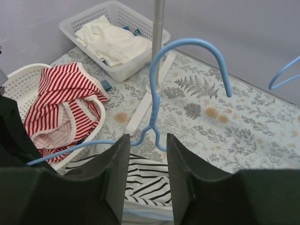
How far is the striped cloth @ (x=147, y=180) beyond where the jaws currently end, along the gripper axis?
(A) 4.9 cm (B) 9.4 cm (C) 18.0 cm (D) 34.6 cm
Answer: B
